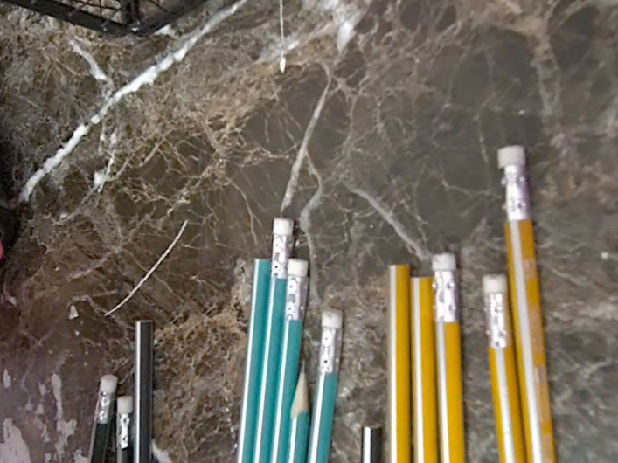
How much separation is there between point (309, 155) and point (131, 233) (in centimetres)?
9.9

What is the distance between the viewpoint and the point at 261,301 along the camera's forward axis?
215mm

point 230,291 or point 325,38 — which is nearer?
point 325,38

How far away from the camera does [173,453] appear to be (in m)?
0.246

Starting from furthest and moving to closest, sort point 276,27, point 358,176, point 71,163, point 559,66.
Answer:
point 71,163 → point 276,27 → point 358,176 → point 559,66

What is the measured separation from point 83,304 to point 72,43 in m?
0.118

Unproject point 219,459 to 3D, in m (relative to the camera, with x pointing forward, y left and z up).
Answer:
(0.232, 0.036, -0.086)

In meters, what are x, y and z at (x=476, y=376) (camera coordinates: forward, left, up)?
(0.174, -0.050, -0.041)

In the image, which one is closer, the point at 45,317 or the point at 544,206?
the point at 544,206

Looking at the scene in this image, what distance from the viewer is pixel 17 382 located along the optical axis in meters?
0.315

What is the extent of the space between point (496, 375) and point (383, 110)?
8.5 cm

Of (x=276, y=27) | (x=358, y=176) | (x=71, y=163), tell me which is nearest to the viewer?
(x=358, y=176)

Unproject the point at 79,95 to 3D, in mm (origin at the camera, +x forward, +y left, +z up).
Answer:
(287, 110, 60)

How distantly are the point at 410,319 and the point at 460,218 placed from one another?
0.107ft

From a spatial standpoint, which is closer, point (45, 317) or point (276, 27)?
point (276, 27)

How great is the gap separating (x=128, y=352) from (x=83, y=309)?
3.7 centimetres

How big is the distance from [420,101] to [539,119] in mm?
37

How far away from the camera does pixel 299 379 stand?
8.08 inches

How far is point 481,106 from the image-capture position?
0.578ft

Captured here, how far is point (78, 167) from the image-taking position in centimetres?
28.6

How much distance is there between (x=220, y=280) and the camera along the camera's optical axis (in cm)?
23.3

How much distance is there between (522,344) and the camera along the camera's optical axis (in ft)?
0.531

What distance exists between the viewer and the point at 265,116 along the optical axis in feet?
0.728
